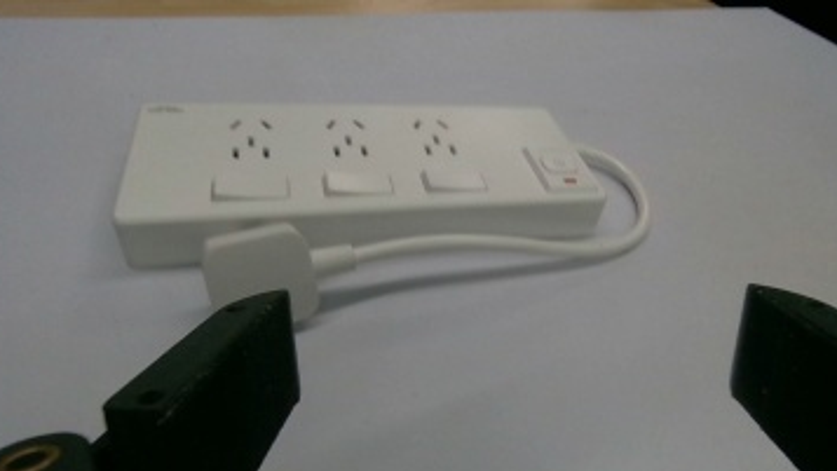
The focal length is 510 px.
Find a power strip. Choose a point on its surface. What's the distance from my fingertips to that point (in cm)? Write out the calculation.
Where the fingertips would meet: at (505, 315), depth ≈ 11.4 cm
Power strip: at (359, 172), depth ≈ 23.0 cm
Forward = object depth - fingertip depth = 23.0 - 11.4 = 11.6 cm
Right of the fingertips ≈ -5.6 cm
Down from the fingertips ≈ -5.7 cm
Straight-line distance = sqrt(forward^2 + right^2 + down^2) = sqrt(11.6^2 + (-5.6)^2 + (-5.7)^2) = 14.1 cm
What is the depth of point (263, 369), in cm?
8.5
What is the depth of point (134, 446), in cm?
6.1
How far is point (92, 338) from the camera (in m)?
0.180
